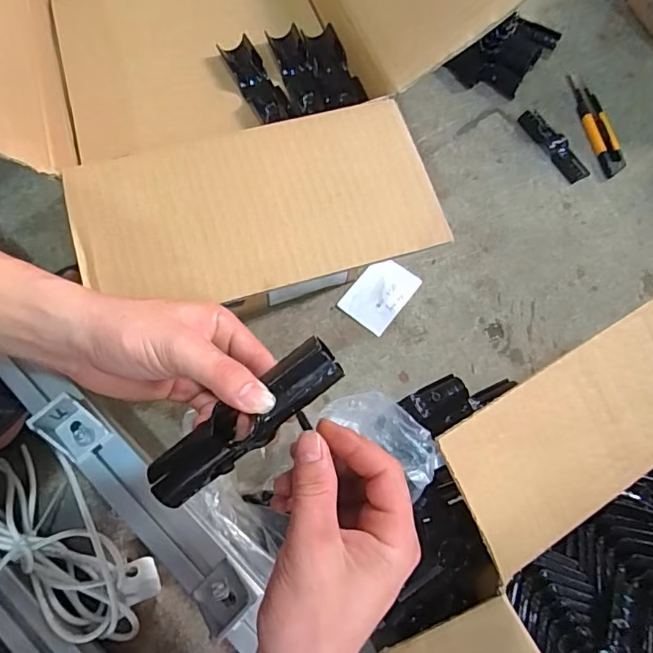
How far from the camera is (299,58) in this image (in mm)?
484

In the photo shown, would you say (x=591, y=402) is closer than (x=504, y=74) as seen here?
Yes

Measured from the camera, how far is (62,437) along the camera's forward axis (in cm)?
40.9

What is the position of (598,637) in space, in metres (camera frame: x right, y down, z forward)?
(0.241, 0.276, 0.437)

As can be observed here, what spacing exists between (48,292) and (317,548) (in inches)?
7.96

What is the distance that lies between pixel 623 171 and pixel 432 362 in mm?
410

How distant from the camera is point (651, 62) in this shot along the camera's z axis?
0.785 meters

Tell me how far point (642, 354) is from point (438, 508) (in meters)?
0.226

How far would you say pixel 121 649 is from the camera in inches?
19.27

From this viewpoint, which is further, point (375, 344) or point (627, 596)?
point (375, 344)

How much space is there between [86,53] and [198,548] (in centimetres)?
48.5

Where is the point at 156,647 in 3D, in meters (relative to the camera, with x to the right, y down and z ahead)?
(-0.169, 0.318, 0.490)

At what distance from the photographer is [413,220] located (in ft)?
1.200

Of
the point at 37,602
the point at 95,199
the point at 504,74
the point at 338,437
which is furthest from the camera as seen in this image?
the point at 504,74

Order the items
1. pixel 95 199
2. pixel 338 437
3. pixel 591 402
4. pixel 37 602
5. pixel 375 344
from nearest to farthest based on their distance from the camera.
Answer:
pixel 338 437 → pixel 95 199 → pixel 591 402 → pixel 37 602 → pixel 375 344

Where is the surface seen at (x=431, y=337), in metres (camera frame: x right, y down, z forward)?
(0.131, 0.013, 0.619)

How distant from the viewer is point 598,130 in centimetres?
71.7

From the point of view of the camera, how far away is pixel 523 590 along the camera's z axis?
1.482 feet

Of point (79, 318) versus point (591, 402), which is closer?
point (79, 318)

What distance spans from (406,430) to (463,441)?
0.162 feet

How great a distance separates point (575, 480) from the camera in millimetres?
405

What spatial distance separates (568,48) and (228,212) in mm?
736

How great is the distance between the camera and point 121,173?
0.364 m
